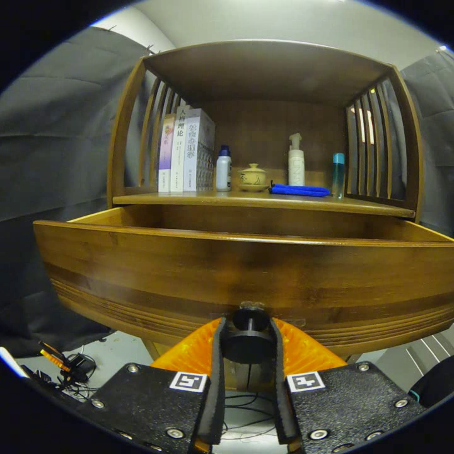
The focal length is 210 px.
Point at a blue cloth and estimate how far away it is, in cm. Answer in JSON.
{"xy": [301, 190], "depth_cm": 45.1}
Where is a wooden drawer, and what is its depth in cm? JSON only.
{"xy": [261, 277], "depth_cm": 13.5}
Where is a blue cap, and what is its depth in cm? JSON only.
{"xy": [224, 151], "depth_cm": 48.4}
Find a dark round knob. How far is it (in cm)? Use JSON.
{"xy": [248, 340], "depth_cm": 11.0}
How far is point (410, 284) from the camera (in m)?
0.13
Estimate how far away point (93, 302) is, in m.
0.16
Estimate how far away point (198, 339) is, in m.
0.11
